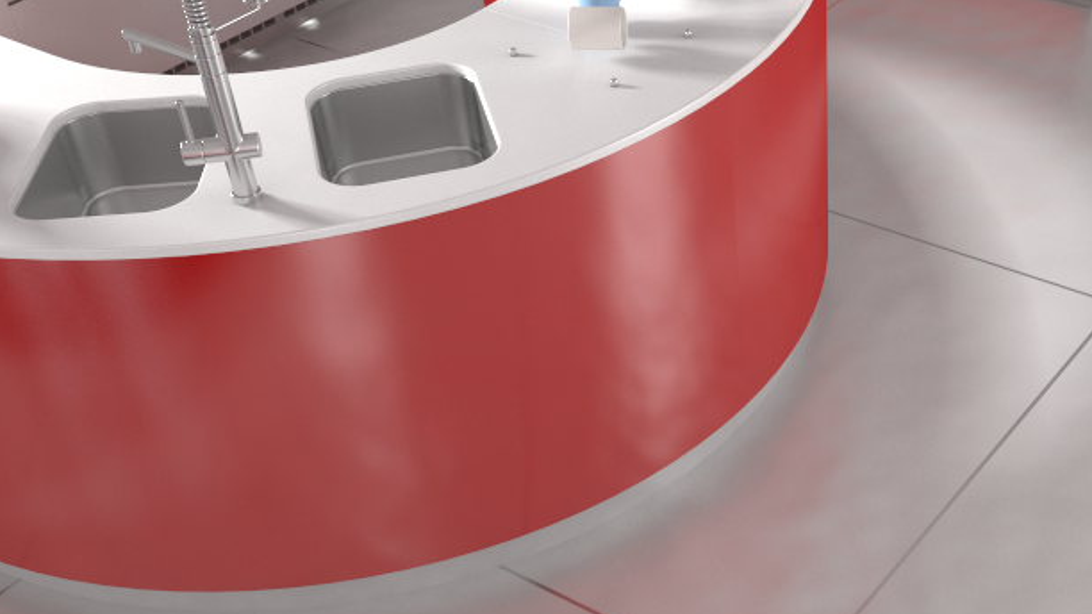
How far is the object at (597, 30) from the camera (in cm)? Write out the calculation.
Opposite edges: (568, 28), (627, 28)
Physical size ≈ 11.2 cm
Size in pixels = 627 - 568 = 59 px
Focal length ≈ 1580 px
Distance from the camera = focal length · physical size / size in pixels = 1580 · 11.2 / 59 = 299.9 cm
